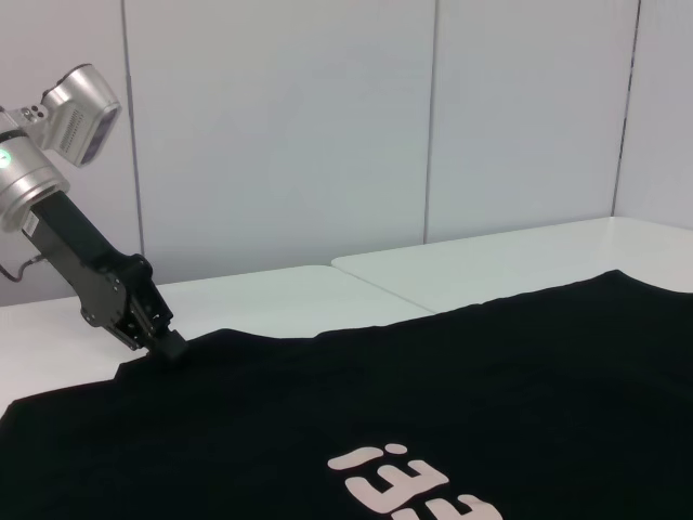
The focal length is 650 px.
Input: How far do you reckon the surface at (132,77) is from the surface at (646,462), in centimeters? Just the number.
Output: 63
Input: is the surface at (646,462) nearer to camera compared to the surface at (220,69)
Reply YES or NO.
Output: YES
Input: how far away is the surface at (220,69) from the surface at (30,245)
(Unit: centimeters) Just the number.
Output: 29
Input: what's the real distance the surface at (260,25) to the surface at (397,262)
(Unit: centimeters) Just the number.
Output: 33
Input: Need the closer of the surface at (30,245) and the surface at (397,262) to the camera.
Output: surface at (30,245)
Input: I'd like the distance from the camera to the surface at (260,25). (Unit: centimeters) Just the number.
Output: 78
